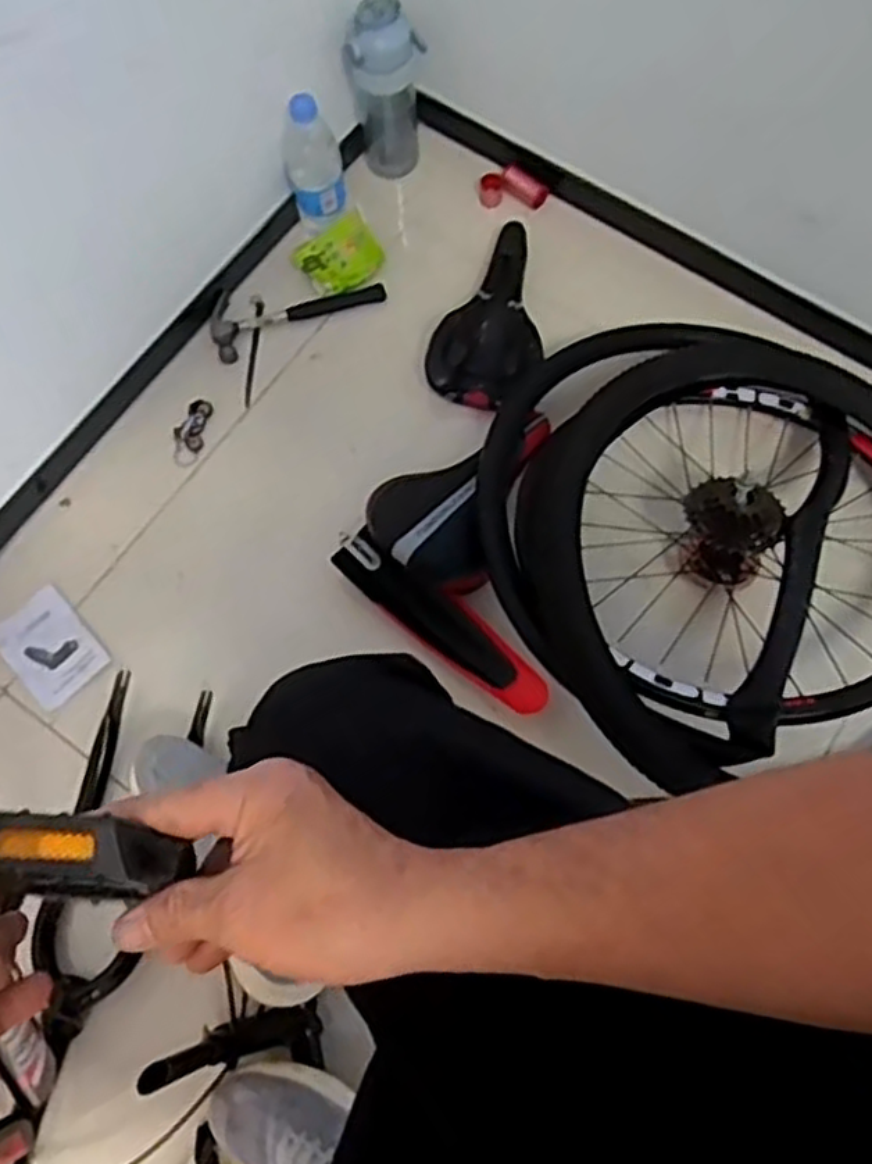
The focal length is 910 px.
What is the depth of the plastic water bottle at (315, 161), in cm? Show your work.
Opposite edges: (292, 95), (331, 224)
Actual span across the line of sight ≈ 16.8 cm
Apparent span = √((331 - 292)² + (224 - 95)²) = 135 px
Depth = focal length × actual span / apparent span = 910 × 16.8 / 135 = 113.2 cm
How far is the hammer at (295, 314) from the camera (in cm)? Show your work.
Opposite edges: (216, 350), (380, 283)
Actual span across the line of sight ≈ 23.4 cm
Apparent span = √((380 - 216)² + (350 - 283)²) = 177 px
Depth = focal length × actual span / apparent span = 910 × 23.4 / 177 = 120.3 cm
